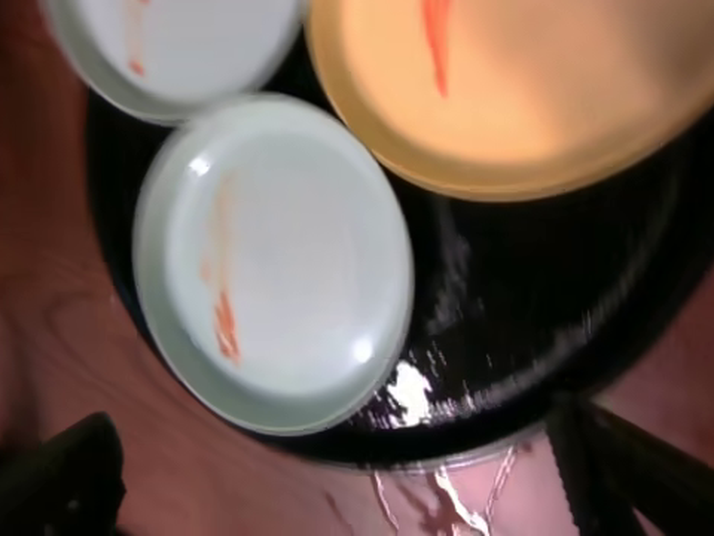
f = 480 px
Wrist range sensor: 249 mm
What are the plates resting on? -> A shiny black round surface
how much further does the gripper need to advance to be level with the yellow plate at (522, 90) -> 5.7 inches
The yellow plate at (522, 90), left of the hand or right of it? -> right
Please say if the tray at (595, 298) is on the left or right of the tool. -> right
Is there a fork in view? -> No
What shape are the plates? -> Round
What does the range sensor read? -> 249 mm
